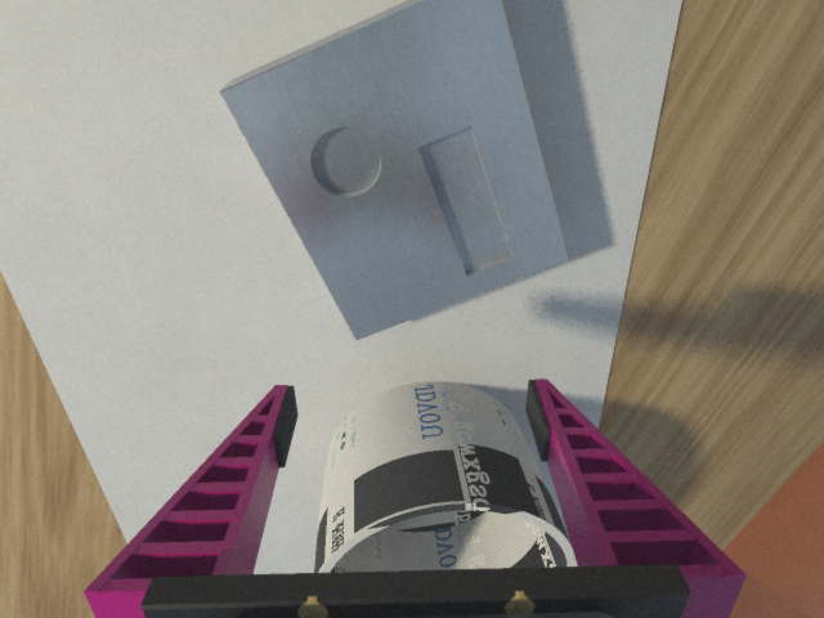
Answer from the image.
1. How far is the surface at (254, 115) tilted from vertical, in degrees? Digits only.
90
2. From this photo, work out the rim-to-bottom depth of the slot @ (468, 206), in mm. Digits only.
4
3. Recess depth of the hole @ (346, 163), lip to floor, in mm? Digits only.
4
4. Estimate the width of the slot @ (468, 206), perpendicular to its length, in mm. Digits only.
18
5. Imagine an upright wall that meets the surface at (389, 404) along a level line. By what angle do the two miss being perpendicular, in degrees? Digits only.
85
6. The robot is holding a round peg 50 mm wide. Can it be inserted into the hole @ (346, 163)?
No.
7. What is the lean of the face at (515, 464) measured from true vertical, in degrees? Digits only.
2
